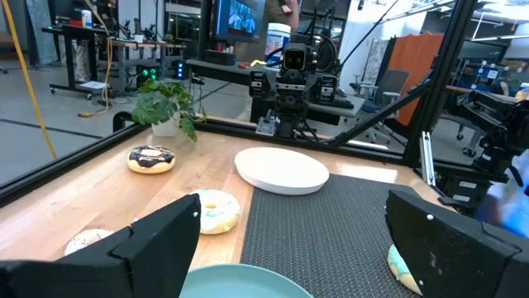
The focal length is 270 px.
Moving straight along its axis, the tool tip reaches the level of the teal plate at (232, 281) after 12.0 centimetres.
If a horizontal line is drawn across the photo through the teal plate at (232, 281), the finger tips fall above it.
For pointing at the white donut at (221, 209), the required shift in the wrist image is down.
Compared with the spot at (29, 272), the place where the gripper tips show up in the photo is higher.
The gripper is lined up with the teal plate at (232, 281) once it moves 4.6 centimetres left and 16.8 centimetres down.
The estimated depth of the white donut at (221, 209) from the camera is 37.9 centimetres.
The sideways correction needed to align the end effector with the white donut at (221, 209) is 7.6 centimetres left.
